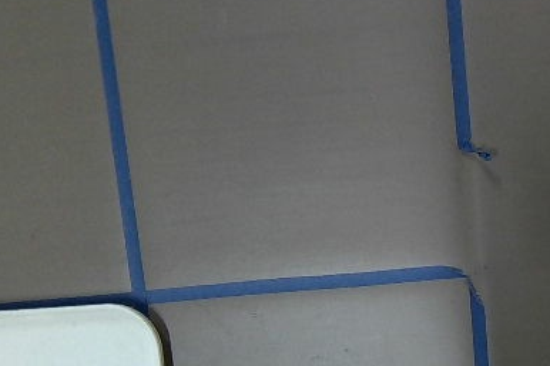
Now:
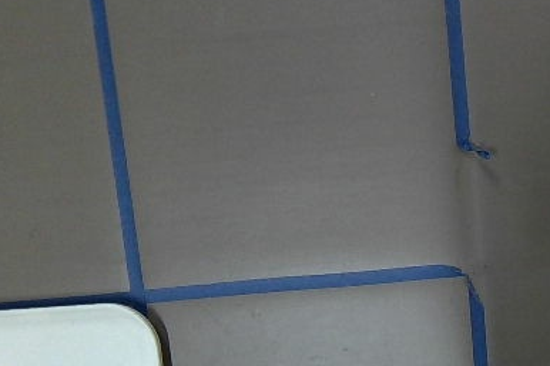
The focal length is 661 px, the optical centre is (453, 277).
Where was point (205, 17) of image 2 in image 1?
[207, 19]
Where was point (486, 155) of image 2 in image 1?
[487, 157]
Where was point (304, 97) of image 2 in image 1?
[305, 98]
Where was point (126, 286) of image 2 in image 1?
[127, 287]
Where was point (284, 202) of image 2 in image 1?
[285, 203]
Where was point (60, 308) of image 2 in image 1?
[62, 308]
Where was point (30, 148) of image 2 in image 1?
[32, 149]
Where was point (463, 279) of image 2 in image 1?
[464, 280]
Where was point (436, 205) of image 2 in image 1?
[437, 206]
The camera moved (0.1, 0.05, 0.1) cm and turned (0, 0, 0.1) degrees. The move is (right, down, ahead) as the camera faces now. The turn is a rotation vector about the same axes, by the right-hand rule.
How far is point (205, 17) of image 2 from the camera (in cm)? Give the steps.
Same point in image 1: (207, 19)
Lens distortion: small
Without the rotation = (207, 19) rotated by (0, 0, -0.1) degrees = (207, 19)
Disparity in x = 207 − 205 = 2 px, too small to triangulate
Depth by eye ≈ 44.8 cm
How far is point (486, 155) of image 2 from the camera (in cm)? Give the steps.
Same point in image 1: (487, 157)
Lens distortion: small
Without the rotation = (487, 157) rotated by (0, 0, -0.1) degrees = (487, 157)
Disparity in y = 157 − 155 = 2 px, too small to triangulate
Depth by eye ≈ 45.7 cm
